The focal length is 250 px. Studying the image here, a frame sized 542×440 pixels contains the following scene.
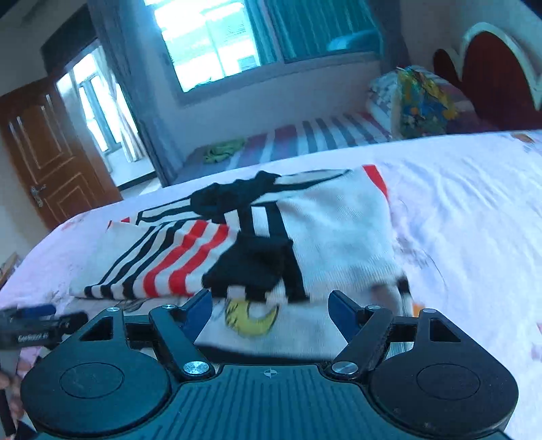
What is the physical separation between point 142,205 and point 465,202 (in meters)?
0.584

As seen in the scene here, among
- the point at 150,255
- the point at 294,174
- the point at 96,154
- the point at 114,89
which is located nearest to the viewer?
the point at 150,255

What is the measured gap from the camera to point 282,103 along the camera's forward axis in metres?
1.613

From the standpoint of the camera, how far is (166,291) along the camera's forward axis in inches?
9.78

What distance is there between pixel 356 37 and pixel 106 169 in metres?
2.559

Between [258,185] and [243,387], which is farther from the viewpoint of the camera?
[258,185]

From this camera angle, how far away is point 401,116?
1.036 meters

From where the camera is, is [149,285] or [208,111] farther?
[208,111]

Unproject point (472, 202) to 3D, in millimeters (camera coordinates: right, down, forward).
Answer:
(239, -35, 225)

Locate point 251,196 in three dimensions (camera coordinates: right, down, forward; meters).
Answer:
(-0.030, -0.054, 0.377)

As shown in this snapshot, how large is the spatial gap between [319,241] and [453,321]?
5.71 inches

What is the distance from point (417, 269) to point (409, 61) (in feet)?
6.038

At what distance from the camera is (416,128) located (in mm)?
991

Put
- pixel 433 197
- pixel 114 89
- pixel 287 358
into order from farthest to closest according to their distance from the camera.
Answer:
pixel 114 89
pixel 433 197
pixel 287 358

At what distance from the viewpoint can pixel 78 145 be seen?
1752mm

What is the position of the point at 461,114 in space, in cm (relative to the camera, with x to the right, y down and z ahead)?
(91.5, -56.6, 84.3)

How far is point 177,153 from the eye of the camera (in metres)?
1.808

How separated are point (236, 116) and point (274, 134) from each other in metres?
0.334

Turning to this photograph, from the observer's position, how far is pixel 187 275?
25.6 centimetres

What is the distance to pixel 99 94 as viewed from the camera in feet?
9.037

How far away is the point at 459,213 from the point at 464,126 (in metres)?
1.070

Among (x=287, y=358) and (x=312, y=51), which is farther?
(x=312, y=51)

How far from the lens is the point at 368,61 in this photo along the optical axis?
1370 millimetres
